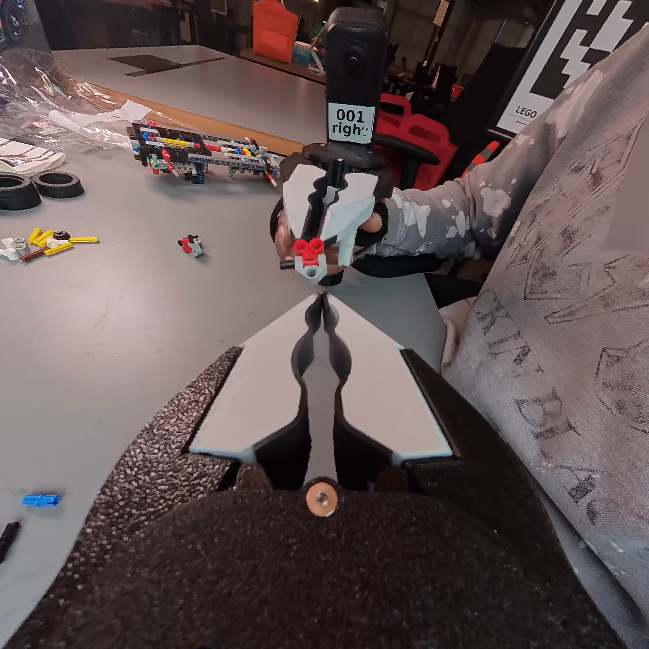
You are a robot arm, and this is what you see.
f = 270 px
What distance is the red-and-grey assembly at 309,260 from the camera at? 14.5 cm.
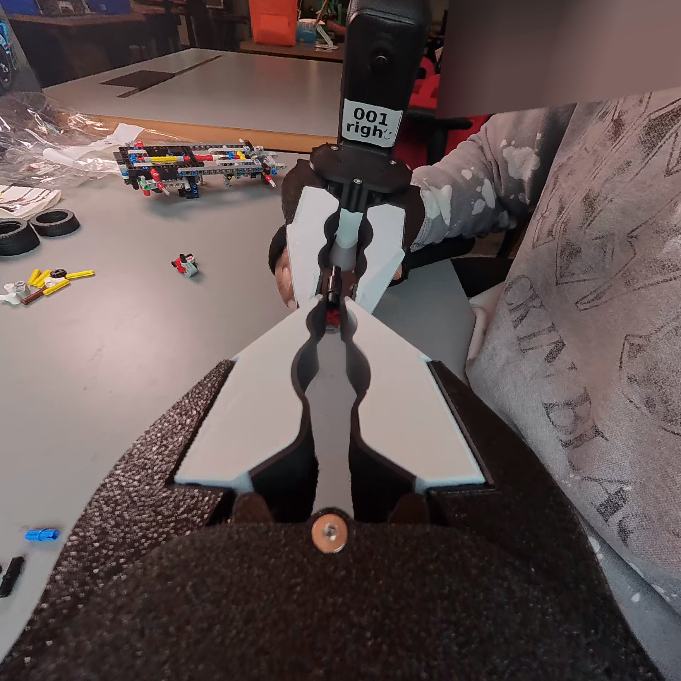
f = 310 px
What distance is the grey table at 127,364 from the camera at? 25.2 cm.
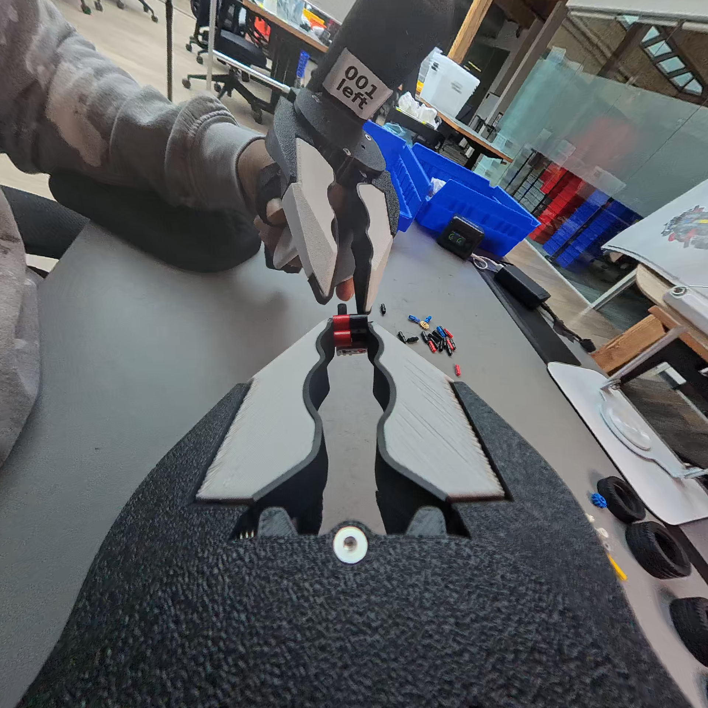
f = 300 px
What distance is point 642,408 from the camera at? 224.1 cm.
